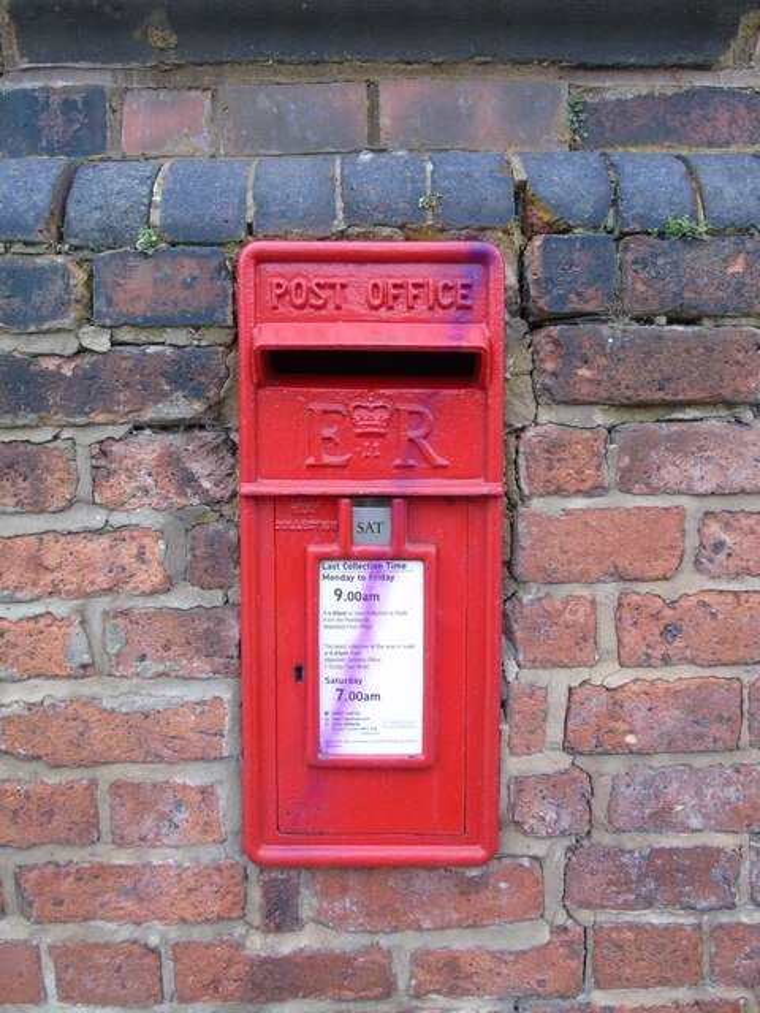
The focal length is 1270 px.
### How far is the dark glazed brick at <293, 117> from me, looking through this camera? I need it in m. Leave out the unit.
1.30

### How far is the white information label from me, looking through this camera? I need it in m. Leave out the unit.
1.22

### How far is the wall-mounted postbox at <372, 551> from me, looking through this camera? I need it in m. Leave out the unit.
1.19

